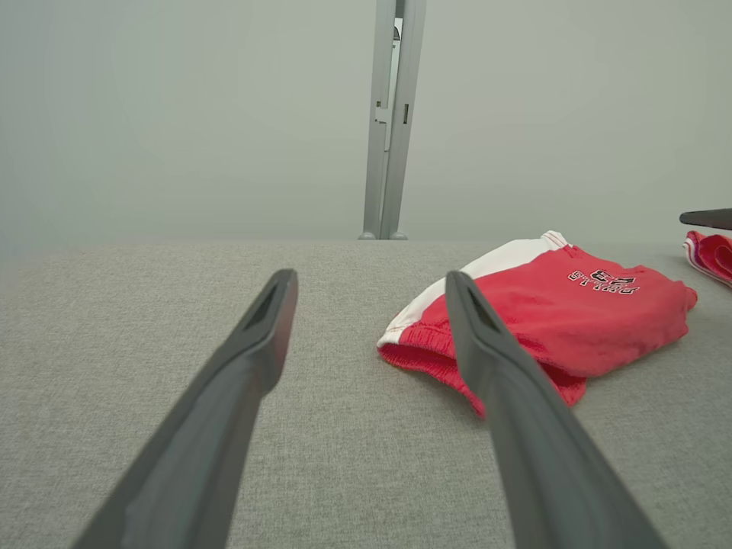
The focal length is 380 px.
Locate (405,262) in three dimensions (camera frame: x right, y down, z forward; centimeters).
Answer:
(4.6, -1.4, 42.9)

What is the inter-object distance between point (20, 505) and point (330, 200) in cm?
65.6

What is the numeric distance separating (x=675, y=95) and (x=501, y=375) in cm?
97.6

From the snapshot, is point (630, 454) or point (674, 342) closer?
point (630, 454)

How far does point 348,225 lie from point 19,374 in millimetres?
614

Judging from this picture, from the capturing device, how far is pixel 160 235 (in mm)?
765

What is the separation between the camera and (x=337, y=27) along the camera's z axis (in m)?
0.611

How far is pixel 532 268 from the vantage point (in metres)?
0.345

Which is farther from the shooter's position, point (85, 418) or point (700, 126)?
point (700, 126)

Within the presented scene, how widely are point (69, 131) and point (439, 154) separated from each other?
69.6cm

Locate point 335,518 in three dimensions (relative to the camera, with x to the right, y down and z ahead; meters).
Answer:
(-0.016, 0.128, 0.196)

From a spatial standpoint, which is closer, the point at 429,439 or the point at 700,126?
the point at 429,439

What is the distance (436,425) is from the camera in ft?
0.801

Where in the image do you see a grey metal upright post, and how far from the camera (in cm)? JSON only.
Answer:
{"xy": [391, 114], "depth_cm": 69.7}

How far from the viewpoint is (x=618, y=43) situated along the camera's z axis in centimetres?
67.4

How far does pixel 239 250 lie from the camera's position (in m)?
0.434

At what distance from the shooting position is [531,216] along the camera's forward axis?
84.5 cm

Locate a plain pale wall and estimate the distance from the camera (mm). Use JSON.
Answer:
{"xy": [100, 114], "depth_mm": 633}

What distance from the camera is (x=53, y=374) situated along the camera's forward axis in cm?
26.1
